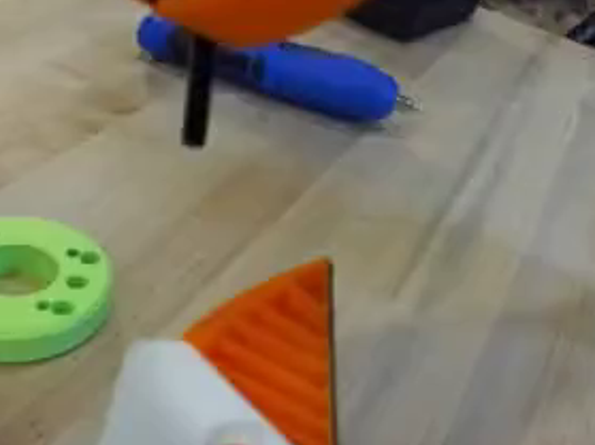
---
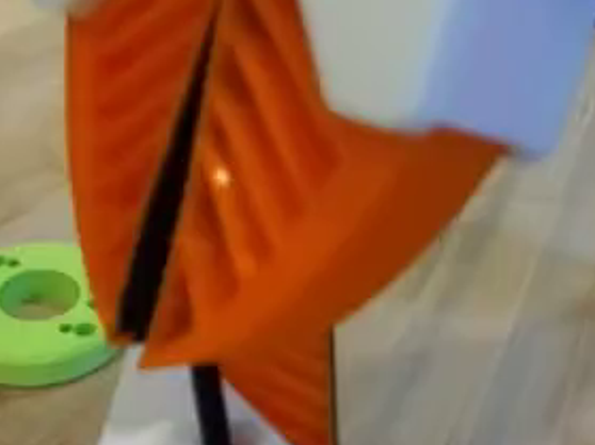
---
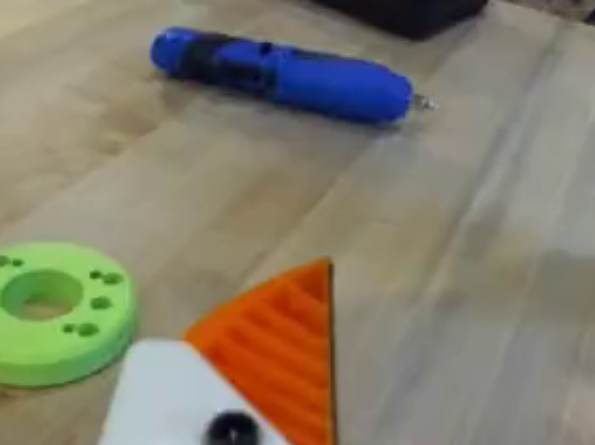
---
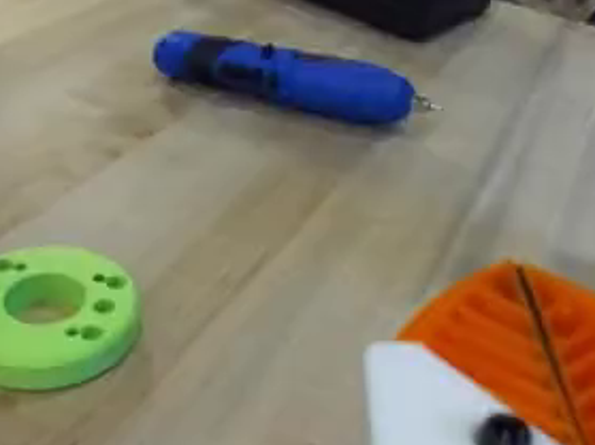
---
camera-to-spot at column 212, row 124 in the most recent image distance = 585 mm.
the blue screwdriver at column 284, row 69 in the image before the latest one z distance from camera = 595 mm.
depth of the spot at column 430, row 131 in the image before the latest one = 619 mm.
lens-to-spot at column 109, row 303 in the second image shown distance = 152 mm.
